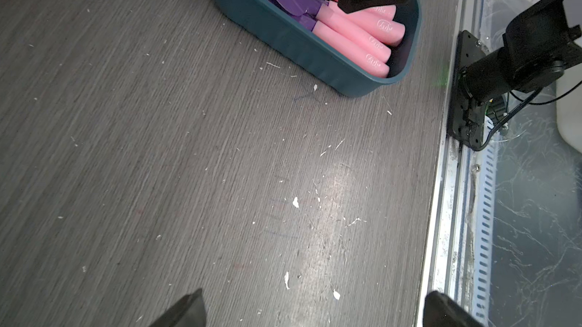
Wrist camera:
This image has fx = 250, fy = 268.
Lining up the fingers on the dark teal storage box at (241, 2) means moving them 6.7 cm to the left and 11.7 cm up.
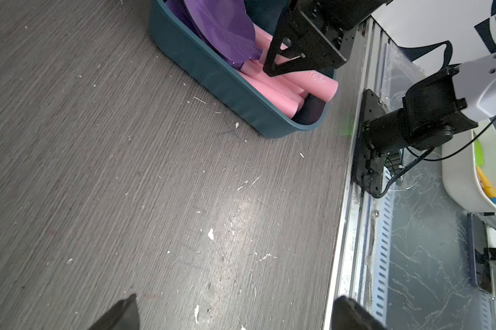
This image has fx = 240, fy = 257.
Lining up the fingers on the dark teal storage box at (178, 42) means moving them 5.5 cm to the left and 9.4 cm up.
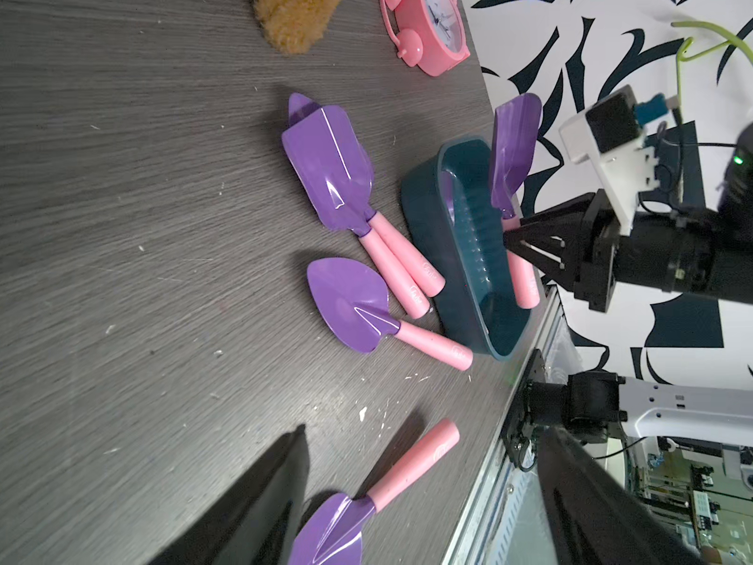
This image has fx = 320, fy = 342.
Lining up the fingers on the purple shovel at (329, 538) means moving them 6.6 cm to the left and 18.6 cm down.
